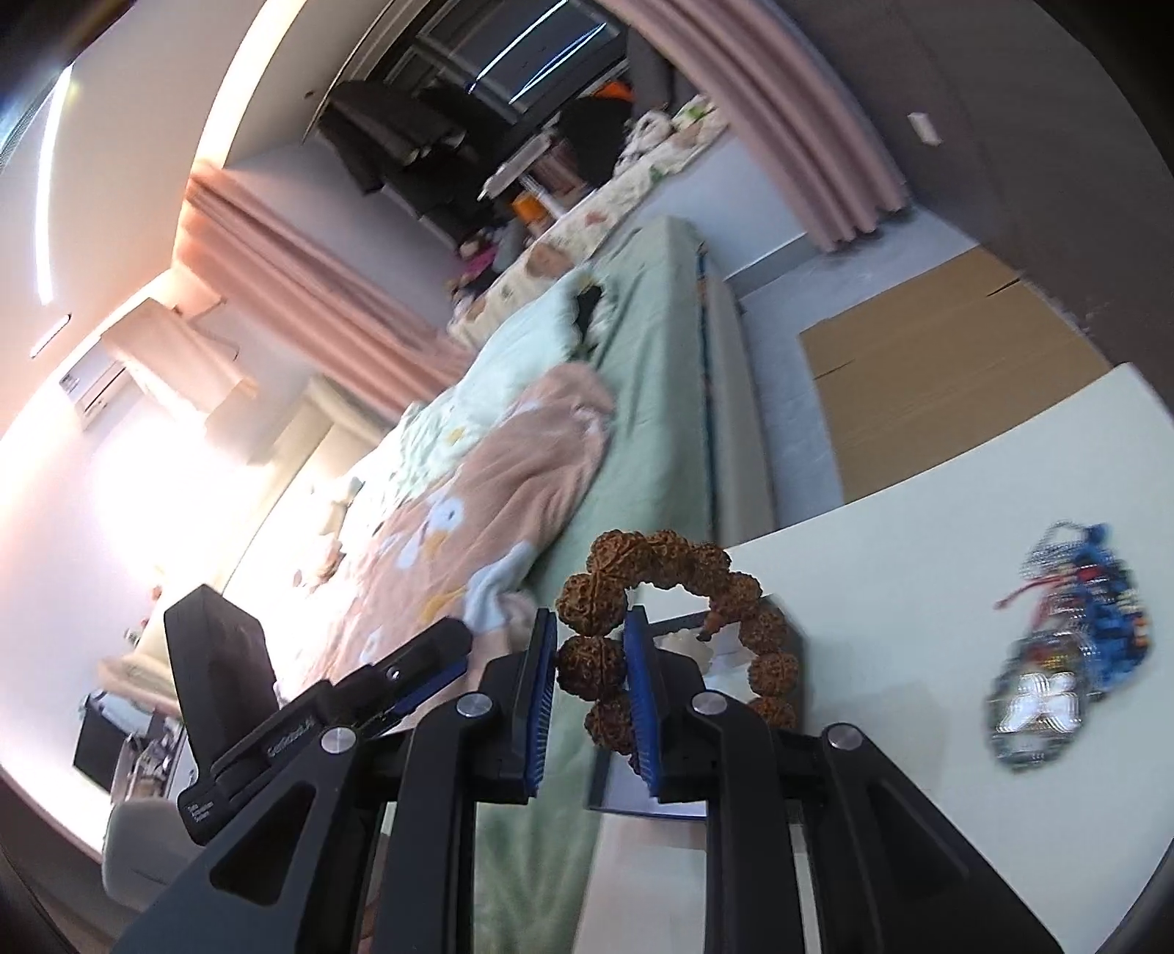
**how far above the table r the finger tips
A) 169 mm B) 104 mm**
A

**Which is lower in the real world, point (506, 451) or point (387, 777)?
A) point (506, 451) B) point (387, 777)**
A

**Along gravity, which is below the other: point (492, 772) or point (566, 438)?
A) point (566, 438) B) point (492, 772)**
A

